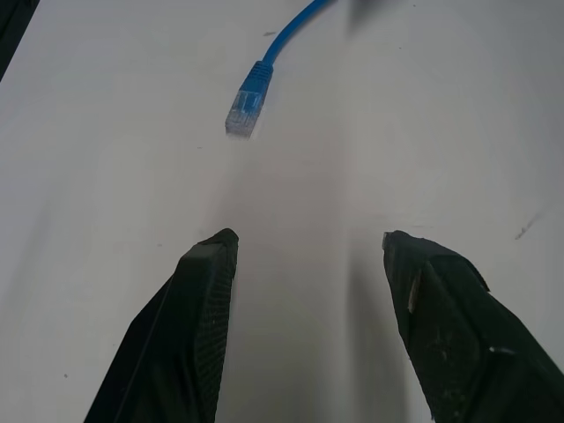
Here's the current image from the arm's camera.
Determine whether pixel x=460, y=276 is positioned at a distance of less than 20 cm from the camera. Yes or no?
yes
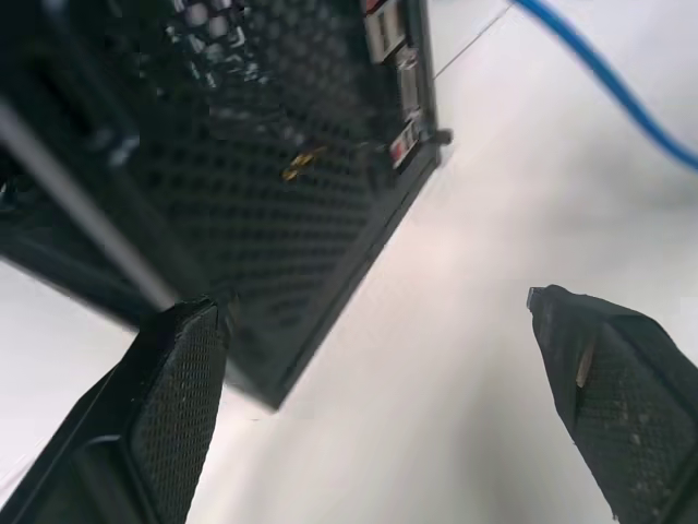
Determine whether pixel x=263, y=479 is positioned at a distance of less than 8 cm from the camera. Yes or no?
no
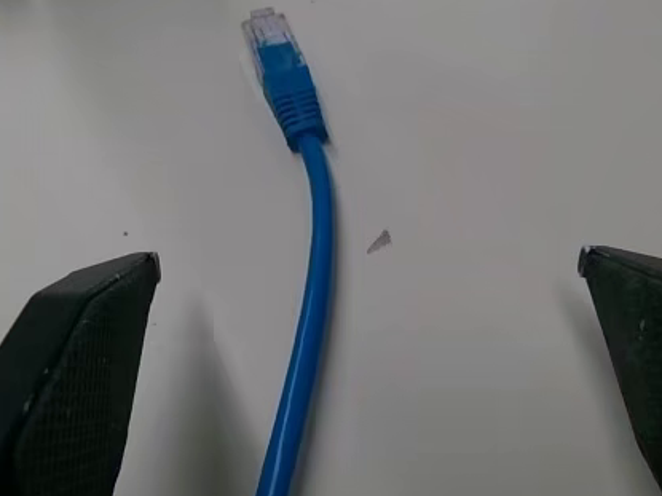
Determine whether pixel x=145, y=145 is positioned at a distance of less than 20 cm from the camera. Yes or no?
yes
